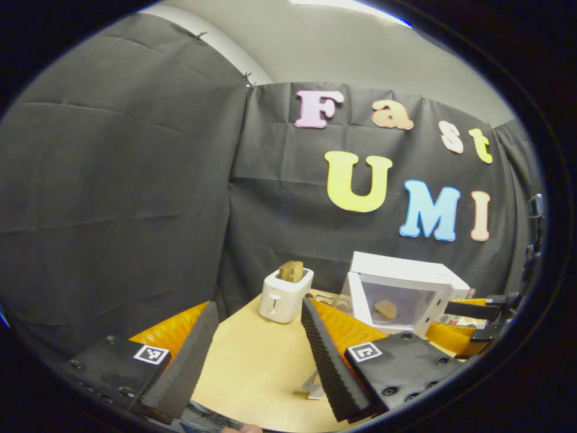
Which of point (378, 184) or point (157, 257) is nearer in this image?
point (157, 257)

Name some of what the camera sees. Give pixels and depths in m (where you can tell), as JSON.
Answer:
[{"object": "white toaster", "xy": [286, 297], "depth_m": 0.561}, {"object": "microwave", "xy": [402, 267], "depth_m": 0.567}, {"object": "bread slice", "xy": [291, 270], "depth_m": 0.646}, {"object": "food", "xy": [386, 309]}]

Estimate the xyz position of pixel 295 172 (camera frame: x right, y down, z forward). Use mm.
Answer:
(40, -258, 981)

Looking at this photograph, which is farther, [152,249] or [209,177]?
[209,177]

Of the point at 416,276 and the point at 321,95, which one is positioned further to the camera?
the point at 321,95

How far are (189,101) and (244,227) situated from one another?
2.643ft

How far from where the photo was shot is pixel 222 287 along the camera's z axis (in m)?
1.054

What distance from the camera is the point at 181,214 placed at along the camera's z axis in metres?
0.722

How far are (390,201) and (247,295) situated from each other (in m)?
1.007

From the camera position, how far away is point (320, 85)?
99.7 centimetres

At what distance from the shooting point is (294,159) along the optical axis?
0.986m

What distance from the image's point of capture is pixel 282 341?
0.465 meters

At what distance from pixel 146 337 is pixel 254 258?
98.7cm

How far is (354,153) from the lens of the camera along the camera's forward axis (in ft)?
3.062

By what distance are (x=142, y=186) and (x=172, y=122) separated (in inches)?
13.18

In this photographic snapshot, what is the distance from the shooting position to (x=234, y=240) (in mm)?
1046

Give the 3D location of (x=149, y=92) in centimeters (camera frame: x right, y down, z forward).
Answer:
(-51.4, -57.4, 44.9)

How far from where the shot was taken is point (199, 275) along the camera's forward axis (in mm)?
835
